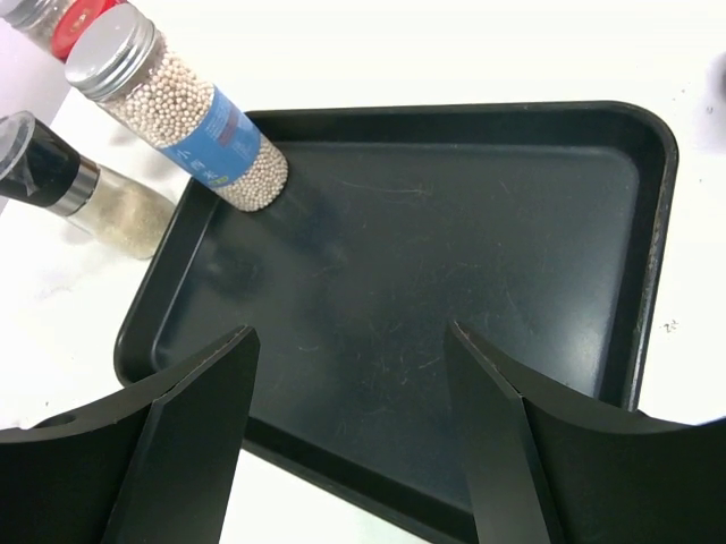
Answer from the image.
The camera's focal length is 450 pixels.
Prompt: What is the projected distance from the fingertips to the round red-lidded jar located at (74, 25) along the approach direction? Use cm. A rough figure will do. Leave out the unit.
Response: 26

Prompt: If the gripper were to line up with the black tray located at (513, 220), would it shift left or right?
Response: right

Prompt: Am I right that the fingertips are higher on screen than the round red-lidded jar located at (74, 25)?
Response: no

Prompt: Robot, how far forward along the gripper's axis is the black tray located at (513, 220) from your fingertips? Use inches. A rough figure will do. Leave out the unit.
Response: 4

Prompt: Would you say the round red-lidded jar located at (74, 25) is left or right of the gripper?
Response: left

